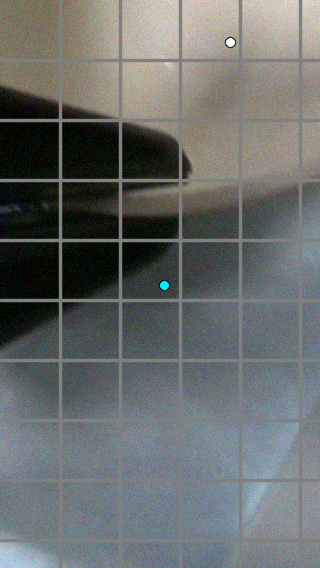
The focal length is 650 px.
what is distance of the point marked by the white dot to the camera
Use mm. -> 153
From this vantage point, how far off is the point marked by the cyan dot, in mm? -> 680
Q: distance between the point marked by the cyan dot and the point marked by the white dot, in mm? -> 530
